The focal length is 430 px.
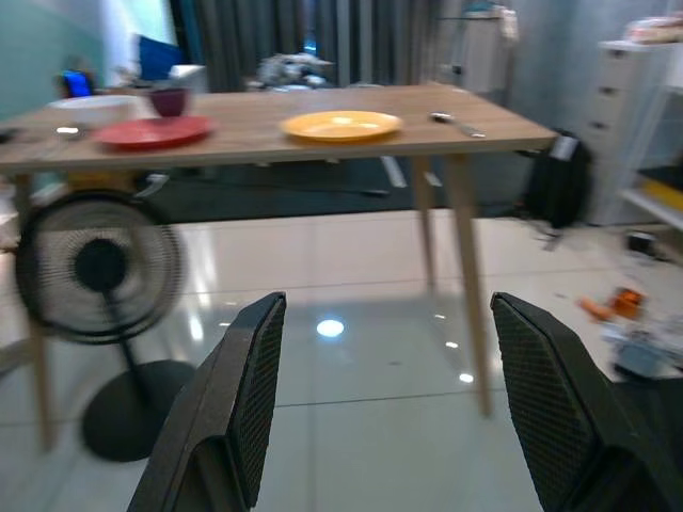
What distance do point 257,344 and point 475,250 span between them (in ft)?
2.622

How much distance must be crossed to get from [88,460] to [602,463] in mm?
1090

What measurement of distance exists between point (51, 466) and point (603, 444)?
1.127 meters

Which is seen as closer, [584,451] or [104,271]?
[584,451]

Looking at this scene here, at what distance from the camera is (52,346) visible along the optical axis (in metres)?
1.227

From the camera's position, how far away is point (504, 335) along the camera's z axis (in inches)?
4.08

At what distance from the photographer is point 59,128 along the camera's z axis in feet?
2.662

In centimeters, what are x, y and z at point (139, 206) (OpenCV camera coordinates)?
(-39.8, -8.7, 84.2)

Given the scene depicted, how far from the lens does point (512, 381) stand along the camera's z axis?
98 mm

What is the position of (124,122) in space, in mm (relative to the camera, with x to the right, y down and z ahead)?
(-401, -237, 789)

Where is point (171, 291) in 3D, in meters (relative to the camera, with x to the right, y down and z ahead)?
(-0.344, 0.082, 0.866)

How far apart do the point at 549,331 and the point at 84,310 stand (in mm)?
919

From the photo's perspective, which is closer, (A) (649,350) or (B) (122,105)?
(B) (122,105)

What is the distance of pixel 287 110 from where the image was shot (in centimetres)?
88.8

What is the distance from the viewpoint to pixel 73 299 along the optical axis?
2.689 ft

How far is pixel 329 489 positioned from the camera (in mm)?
834

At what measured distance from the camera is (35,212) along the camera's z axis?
2.522 feet

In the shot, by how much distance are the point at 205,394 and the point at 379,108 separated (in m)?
0.868

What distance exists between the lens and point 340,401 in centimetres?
101.6

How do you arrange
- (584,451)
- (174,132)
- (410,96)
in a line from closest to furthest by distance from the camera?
(584,451) < (174,132) < (410,96)

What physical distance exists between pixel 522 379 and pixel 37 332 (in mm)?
970

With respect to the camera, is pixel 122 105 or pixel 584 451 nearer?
pixel 584 451

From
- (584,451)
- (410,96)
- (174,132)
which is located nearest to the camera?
(584,451)
